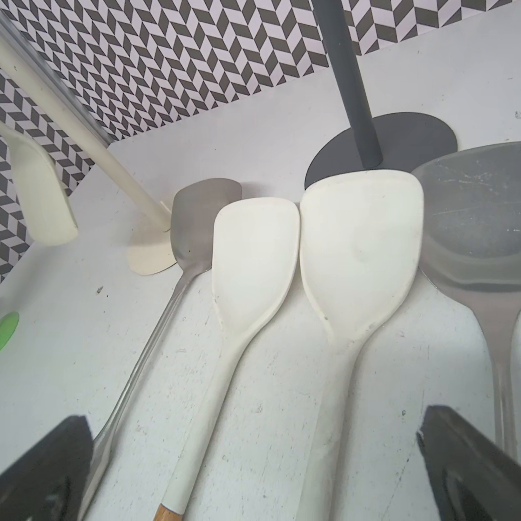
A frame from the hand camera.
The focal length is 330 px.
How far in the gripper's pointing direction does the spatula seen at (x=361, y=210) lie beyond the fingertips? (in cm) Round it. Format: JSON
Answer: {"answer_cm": 16}
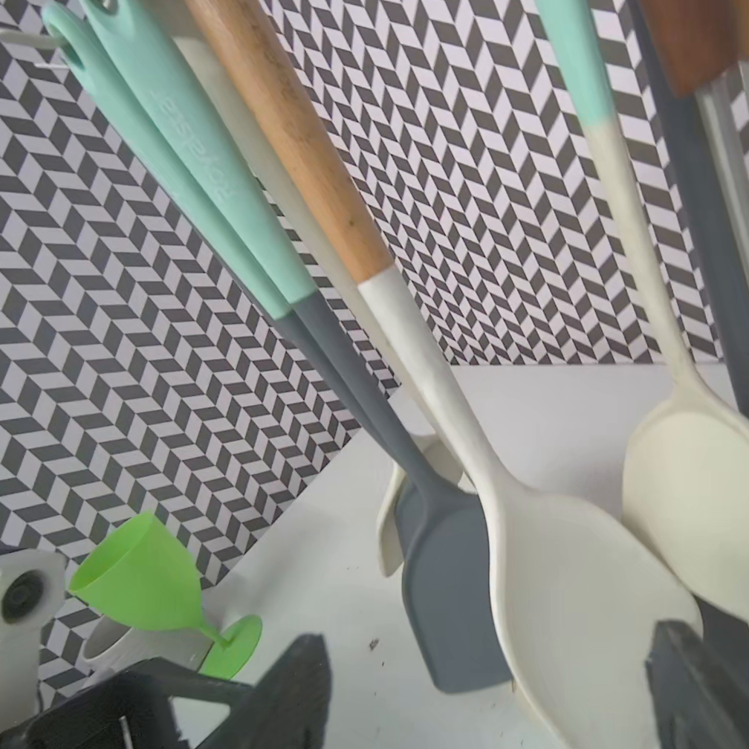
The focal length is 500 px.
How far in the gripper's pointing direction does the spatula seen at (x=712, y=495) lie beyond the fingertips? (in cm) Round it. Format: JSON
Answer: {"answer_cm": 10}
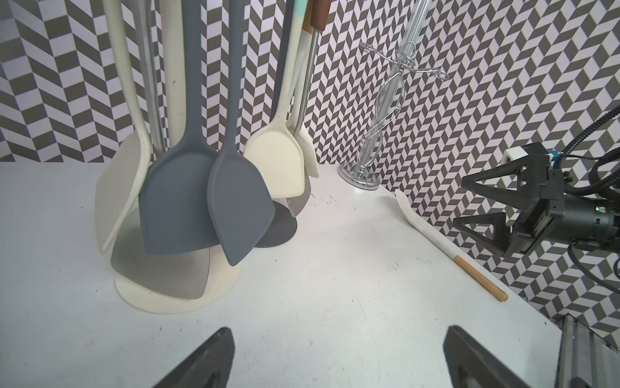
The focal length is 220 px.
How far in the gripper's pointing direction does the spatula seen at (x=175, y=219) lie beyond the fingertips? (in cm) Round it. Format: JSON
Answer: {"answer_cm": 11}
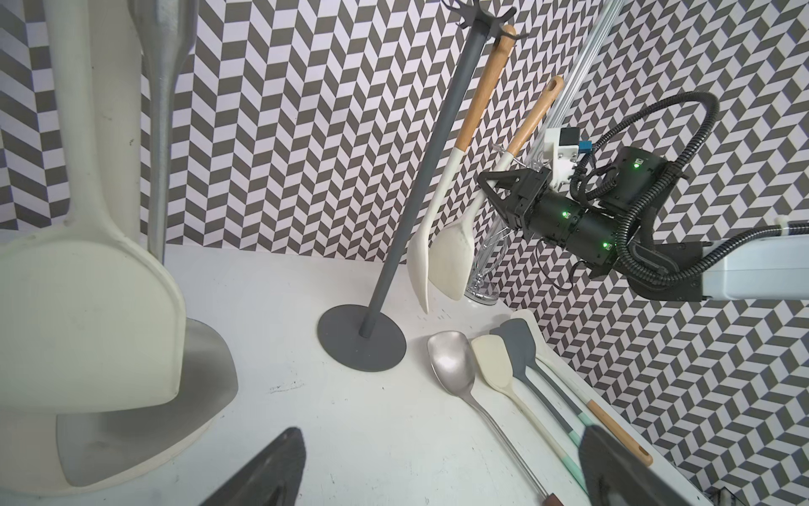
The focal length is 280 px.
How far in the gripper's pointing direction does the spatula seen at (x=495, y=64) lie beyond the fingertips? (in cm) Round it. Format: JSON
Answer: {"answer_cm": 32}
